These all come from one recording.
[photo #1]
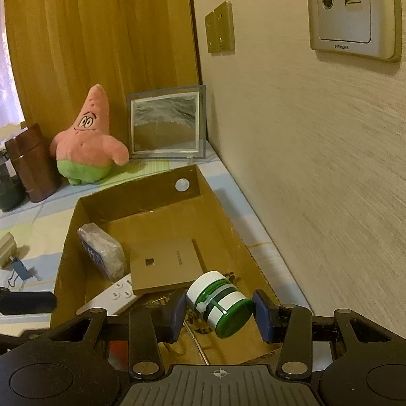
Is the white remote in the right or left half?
left
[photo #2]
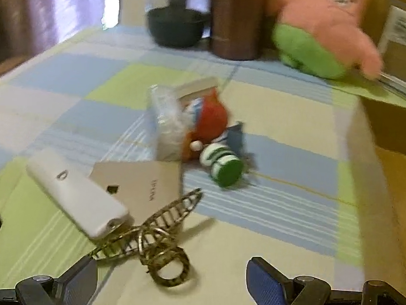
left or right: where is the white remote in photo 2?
left
